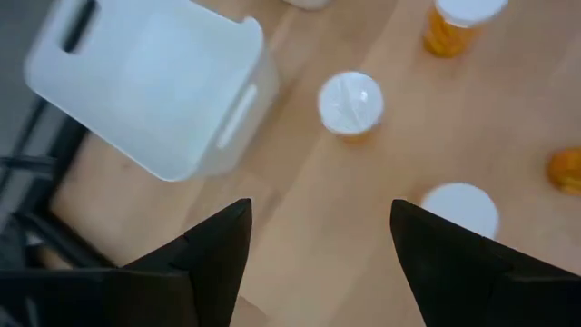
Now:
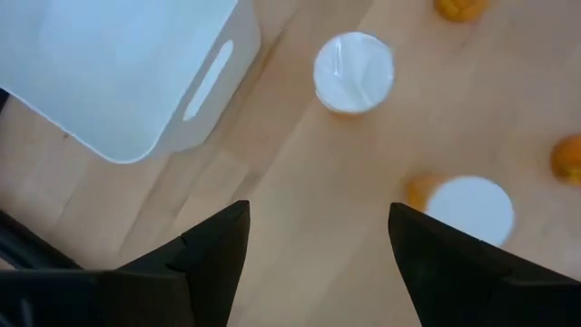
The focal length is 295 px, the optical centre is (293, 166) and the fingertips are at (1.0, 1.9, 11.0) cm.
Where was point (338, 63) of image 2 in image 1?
[338, 95]
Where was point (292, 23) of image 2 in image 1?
[306, 70]
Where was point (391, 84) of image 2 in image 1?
[382, 109]
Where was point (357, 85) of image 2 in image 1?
[353, 112]
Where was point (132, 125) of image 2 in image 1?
[177, 153]
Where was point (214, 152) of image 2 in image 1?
[243, 175]
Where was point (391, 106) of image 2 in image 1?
[391, 131]
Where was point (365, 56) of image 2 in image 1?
[358, 88]
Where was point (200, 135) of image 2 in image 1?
[231, 161]
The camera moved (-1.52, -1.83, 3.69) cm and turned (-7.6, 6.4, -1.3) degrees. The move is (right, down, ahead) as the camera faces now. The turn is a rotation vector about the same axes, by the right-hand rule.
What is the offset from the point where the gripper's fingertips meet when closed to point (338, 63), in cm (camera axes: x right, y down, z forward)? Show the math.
Same point in image 1: (338, 95)
Lens distortion: small
With the camera's turn undone = (338, 95) rotated by (7.6, -6.4, 1.3) degrees = (308, 54)
Parallax in x = 308 − 338 = -30 px
Pixels from centre = 308 − 293 = 15 px
Depth = (focal length × move right − pixels from centre × move ahead) / parallax = (295 × (-1.52) − 15 × 3.69) / (-30) = (-448.4 − 55.35) / (-30) = -503.75 / (-30) = 16.8 cm
Right of the camera = (x − centre x) × depth / focal length = (338 − 293) × 16.8 / 295 = 2.6 cm
Down from the camera = (y − centre y) × depth / focal length = (63 − 166) × 16.8 / 295 = -5.9 cm
Offset = (right, down, depth) − fingertips = (2.6, -5.9, 16.8) − (1.0, 1.9, 11.0) = (1.6, -7.8, 5.8) cm
Would closing now pinch that exact spot? no
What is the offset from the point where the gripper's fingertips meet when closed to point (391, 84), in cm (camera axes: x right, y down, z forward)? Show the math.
Same point in image 1: (382, 109)
Lens distortion: small
With the camera's turn undone = (382, 109) rotated by (7.6, -6.4, 1.3) degrees = (351, 71)
Parallax in x = 351 − 391 = -40 px
Pixels from centre = 351 − 293 = 58 px
Depth = (focal length × move right − pixels from centre × move ahead) / parallax = (295 × (-1.52) − 58 × 3.69) / (-40) = (-448.4 − 214.02) / (-40) = -662.42 / (-40) = 16.6 cm
Right of the camera = (x − centre x) × depth / focal length = (391 − 293) × 16.6 / 295 = 5.5 cm
Down from the camera = (y − centre y) × depth / focal length = (84 − 166) × 16.6 / 295 = -4.6 cm
Offset = (right, down, depth) − fingertips = (5.5, -4.6, 16.6) − (1.0, 1.9, 11.0) = (4.5, -6.5, 5.6) cm
Would closing now pinch that exact spot? no
